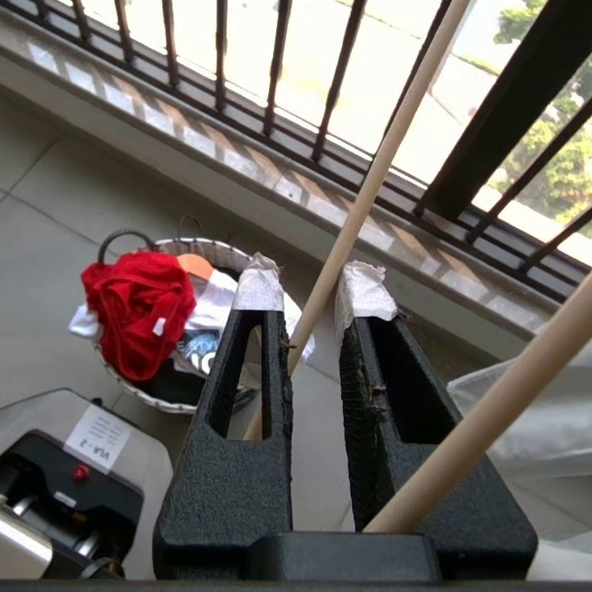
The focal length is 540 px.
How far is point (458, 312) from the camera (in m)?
1.217
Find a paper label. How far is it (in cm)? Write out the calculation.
Position in the image: (95, 441)
Edges: (77, 423), (120, 451)
Apparent size = √((120 − 77)² + (451 − 423)²) = 51 px
Physical size ≈ 9.9 cm
Depth = focal length × physical size ÷ apparent size = 540 × 9.9 ÷ 51 = 104.8 cm
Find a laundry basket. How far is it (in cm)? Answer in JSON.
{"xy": [224, 256], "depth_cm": 110.3}
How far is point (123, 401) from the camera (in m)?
1.294
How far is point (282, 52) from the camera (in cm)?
100.3
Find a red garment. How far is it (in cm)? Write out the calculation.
Position in the image: (140, 289)
Edges: (127, 254), (160, 365)
Apparent size = √((160 − 127)² + (365 − 254)²) = 116 px
Physical size ≈ 21.1 cm
Depth = focal length × physical size ÷ apparent size = 540 × 21.1 ÷ 116 = 98.2 cm
